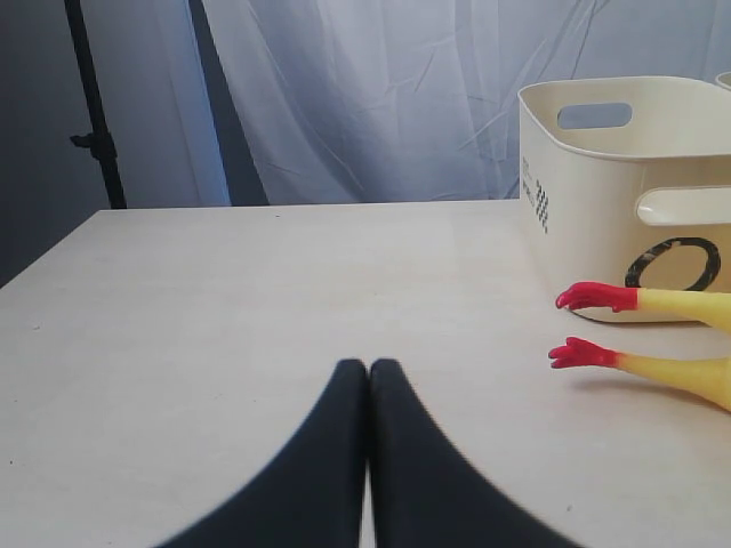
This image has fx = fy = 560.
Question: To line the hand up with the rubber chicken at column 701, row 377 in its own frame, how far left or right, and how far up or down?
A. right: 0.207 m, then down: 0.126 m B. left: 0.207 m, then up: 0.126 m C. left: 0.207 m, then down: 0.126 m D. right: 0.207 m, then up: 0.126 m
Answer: A

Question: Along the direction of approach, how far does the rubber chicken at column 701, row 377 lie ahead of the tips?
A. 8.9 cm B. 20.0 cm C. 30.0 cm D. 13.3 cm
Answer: B

